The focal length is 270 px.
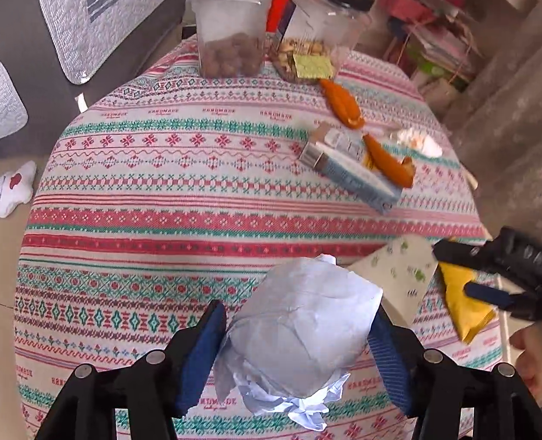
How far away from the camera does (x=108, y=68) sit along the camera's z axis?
0.439m

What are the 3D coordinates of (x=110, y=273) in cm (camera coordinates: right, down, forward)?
(-14.9, 4.6, 21.0)

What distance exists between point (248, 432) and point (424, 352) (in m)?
0.187

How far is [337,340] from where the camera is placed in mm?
84

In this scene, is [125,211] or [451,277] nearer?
[125,211]

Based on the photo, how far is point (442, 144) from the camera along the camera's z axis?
383mm

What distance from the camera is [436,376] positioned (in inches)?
2.13

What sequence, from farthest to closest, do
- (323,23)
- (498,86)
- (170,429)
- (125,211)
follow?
(498,86) → (323,23) → (125,211) → (170,429)

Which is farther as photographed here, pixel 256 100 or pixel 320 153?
pixel 256 100

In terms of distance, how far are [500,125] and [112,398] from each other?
966 mm

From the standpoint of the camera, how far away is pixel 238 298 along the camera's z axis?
22.4 centimetres

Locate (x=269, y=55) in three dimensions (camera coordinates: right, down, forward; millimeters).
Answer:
(-9, -264, 368)

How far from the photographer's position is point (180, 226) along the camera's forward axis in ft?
0.790

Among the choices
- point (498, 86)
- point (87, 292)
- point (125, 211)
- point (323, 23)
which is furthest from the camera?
point (498, 86)

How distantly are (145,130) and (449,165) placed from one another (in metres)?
0.449

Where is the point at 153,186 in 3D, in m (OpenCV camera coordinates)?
(-0.120, -0.036, 0.253)

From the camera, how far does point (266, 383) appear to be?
0.081m

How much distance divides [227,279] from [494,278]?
0.388 m

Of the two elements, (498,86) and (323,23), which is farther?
(498,86)

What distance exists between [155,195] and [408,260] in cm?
25.0

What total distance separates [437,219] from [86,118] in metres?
0.491

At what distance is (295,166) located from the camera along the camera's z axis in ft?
0.967

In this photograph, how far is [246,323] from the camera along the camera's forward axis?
91 mm
